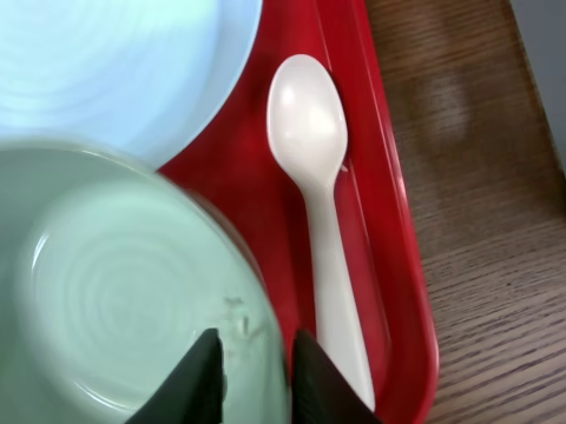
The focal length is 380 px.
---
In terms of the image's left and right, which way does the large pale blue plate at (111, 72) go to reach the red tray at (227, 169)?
Right.
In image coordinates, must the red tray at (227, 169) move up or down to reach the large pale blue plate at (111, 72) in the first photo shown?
Up.
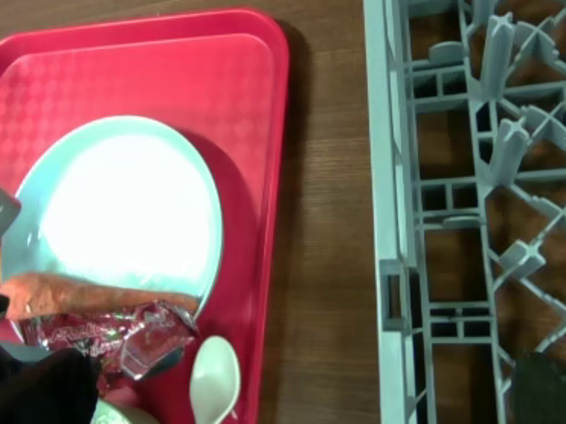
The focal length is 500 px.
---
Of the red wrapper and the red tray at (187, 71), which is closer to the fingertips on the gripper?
The red wrapper.
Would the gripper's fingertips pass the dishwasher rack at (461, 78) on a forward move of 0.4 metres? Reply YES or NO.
YES.
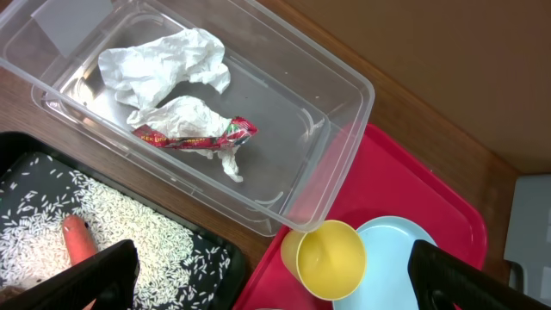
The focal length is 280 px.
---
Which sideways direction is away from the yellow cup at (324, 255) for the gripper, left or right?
Left.
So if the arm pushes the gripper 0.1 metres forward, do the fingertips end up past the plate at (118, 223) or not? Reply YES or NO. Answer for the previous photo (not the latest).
NO.
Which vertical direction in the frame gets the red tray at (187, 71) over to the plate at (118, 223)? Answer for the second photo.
Down.
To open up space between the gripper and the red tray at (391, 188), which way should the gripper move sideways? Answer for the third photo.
Left.
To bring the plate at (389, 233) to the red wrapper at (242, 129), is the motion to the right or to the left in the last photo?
Left.
